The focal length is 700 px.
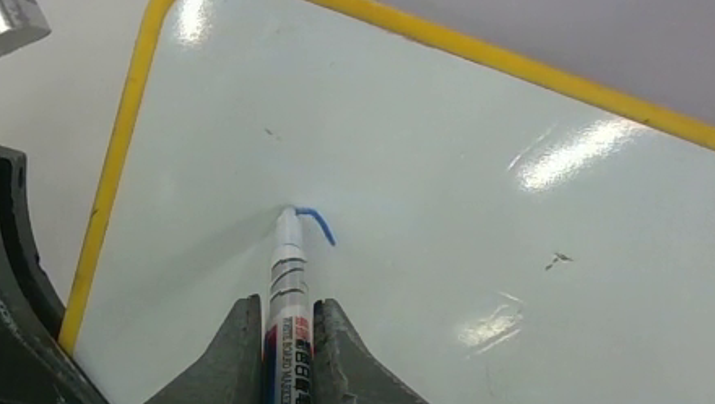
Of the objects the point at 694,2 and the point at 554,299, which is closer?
the point at 554,299

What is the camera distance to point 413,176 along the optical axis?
206mm

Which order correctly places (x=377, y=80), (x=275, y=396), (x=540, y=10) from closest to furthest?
(x=275, y=396) < (x=377, y=80) < (x=540, y=10)

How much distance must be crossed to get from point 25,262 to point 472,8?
1.494 ft

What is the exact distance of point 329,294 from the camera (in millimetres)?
215

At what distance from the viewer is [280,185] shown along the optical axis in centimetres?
20.6

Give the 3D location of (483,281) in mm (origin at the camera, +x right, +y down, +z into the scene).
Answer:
(37, 24, 215)

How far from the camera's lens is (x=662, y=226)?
0.212 m

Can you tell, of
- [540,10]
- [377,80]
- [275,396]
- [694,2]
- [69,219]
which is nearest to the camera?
[275,396]

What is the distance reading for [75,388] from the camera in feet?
0.698

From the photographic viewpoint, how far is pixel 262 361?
115mm

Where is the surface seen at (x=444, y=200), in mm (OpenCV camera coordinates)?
(25, 0, 208)

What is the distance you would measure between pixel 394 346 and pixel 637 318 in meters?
0.074

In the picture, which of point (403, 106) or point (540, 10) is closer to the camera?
point (403, 106)

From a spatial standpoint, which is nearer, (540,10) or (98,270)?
(98,270)

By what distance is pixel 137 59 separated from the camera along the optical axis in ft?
0.634

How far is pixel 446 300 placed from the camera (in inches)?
8.54

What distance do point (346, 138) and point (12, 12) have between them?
96mm

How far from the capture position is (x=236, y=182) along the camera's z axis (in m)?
0.205

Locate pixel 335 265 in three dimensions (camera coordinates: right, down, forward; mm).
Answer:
(-7, 19, 213)

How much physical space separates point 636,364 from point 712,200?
55 millimetres

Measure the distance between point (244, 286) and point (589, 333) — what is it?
107mm
